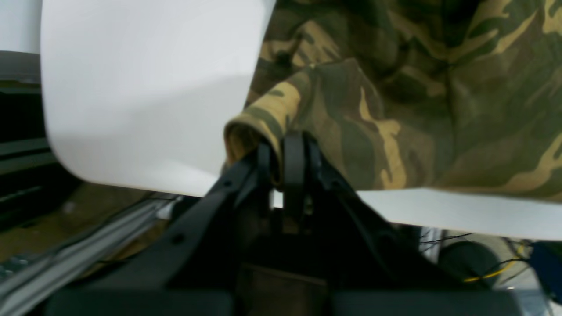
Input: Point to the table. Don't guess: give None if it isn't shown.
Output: <145, 96>
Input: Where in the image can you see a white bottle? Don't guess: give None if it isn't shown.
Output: None
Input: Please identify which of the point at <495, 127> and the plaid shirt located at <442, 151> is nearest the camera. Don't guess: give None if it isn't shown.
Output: None
